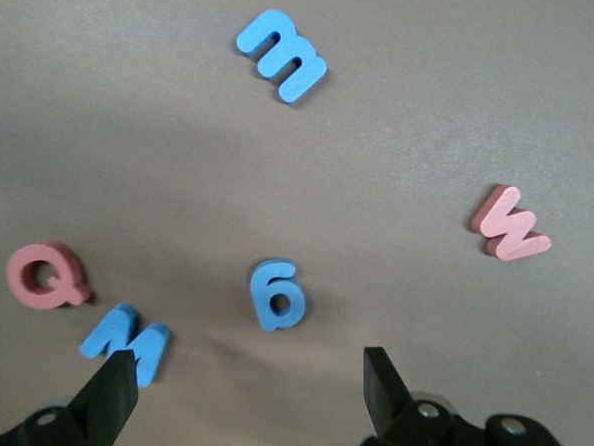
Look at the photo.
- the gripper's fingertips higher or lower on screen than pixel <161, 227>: lower
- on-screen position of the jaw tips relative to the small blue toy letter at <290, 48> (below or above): below
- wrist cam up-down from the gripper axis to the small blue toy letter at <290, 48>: 12.9 cm up
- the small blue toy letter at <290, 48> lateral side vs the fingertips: right
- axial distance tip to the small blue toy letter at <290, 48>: 1.6 cm
